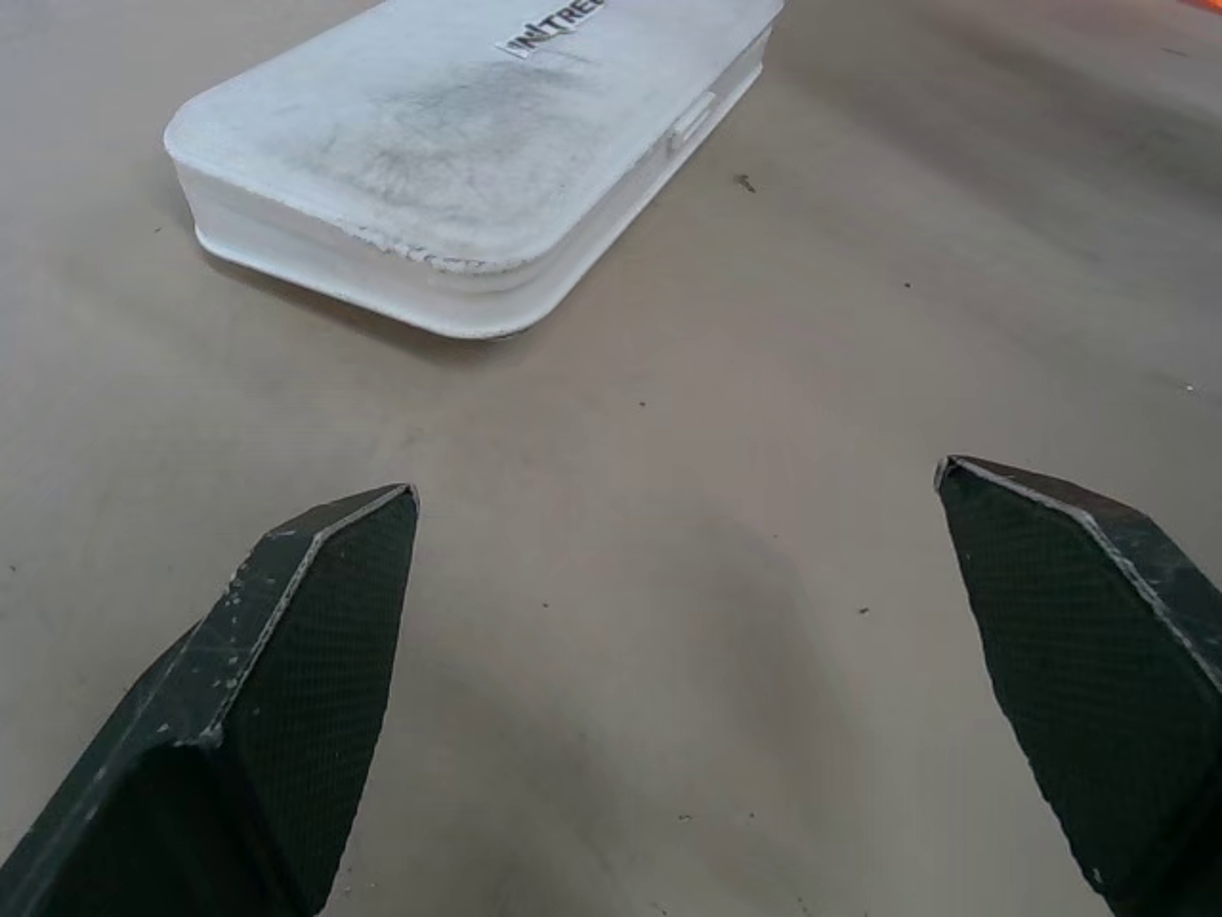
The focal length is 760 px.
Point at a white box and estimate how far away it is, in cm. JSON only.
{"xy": [480, 155], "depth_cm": 15.5}
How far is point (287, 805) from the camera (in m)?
0.063
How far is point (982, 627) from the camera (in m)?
0.088
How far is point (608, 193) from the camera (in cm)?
15.8
